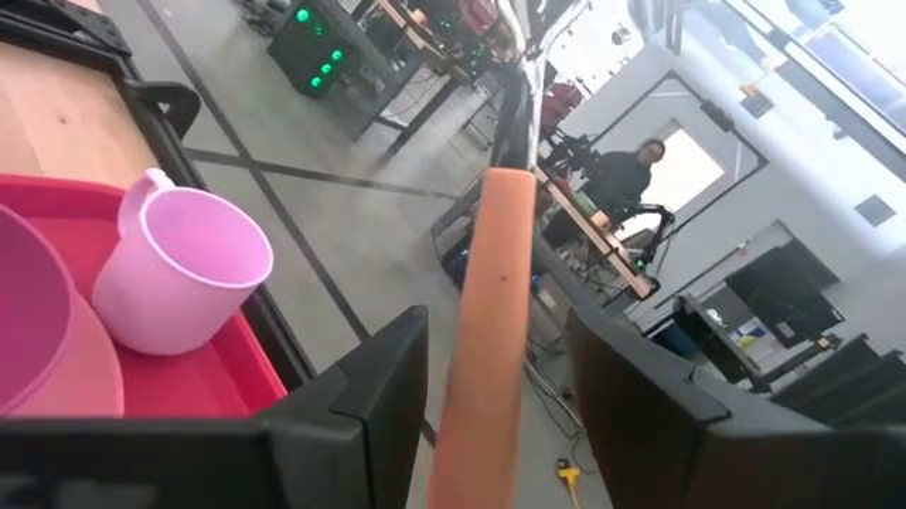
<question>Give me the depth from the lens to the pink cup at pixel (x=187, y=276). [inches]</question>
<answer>10.4 inches</answer>
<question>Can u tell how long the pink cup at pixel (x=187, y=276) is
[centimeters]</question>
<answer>11.3 centimeters</answer>
